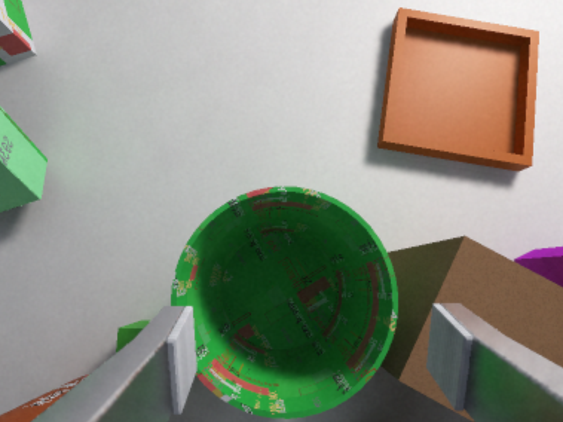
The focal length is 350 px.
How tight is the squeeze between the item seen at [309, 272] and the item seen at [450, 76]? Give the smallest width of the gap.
Roughly 0.083 m
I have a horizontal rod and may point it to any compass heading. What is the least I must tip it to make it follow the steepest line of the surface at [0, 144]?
Roughly 90 deg
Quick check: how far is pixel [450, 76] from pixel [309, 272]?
Roughly 0.183 m
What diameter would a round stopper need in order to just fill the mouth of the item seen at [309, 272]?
Roughly 0.092 m
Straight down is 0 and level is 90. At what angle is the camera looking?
Roughly 11 deg
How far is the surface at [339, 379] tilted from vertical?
Roughly 4 deg
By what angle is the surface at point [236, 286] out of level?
Roughly 0 deg
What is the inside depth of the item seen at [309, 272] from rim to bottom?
Roughly 0.090 m
